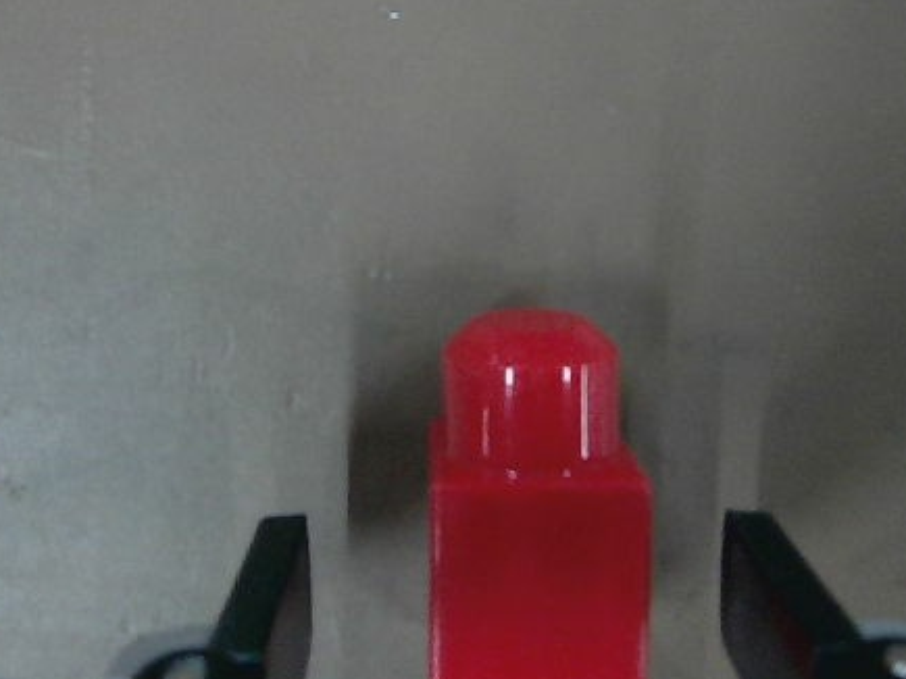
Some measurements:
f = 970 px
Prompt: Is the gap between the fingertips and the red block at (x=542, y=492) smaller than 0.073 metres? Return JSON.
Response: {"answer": true}

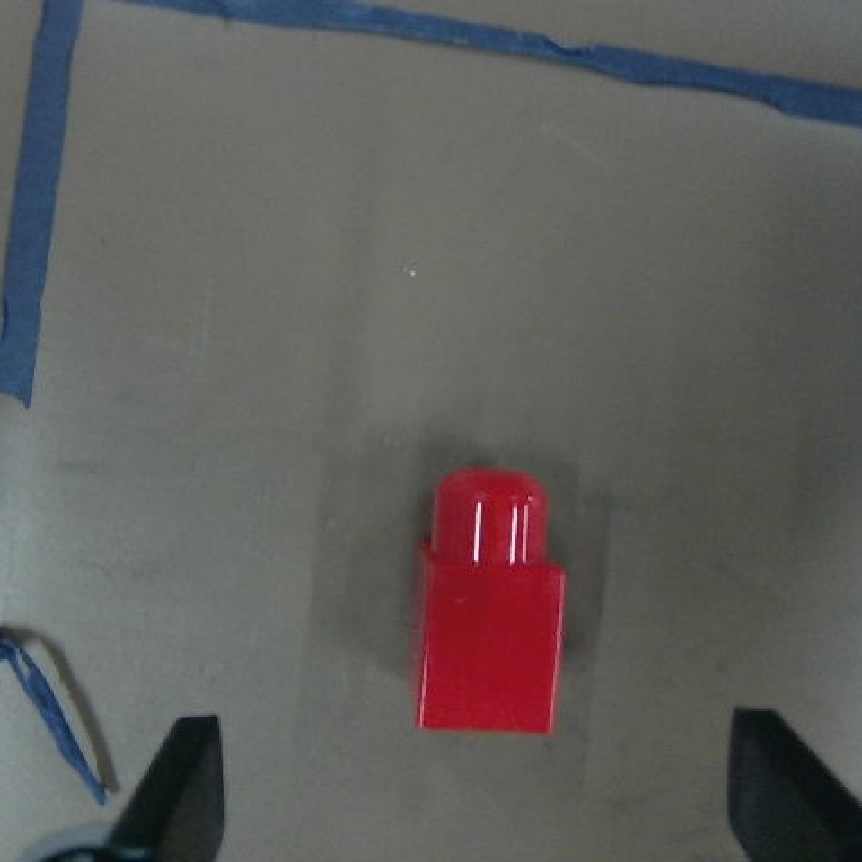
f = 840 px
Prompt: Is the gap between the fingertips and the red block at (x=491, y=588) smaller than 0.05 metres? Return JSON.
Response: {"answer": true}

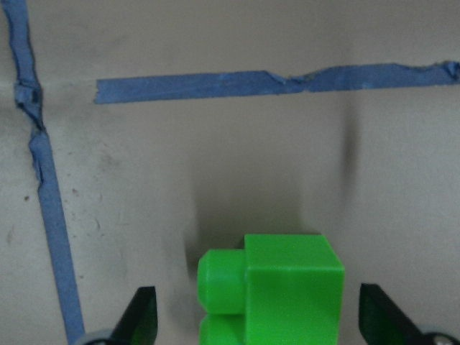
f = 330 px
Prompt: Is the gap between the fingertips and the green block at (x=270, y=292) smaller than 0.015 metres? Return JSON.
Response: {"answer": false}

